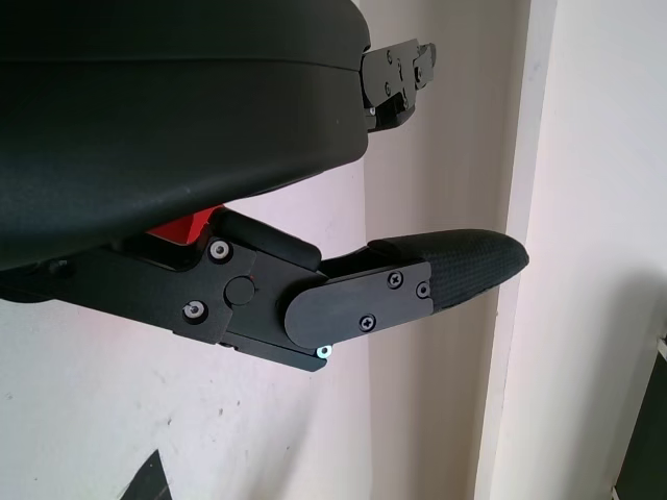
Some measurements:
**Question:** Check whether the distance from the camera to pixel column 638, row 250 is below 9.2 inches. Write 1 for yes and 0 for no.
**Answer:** 0

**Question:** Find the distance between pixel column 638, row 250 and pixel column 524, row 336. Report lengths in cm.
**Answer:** 18 centimetres

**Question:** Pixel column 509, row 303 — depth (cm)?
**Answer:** 53 centimetres

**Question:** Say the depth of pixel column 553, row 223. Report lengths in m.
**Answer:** 0.52 metres

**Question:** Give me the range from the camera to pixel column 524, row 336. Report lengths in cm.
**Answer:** 59 centimetres

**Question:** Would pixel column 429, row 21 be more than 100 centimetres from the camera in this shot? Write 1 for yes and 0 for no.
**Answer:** 0

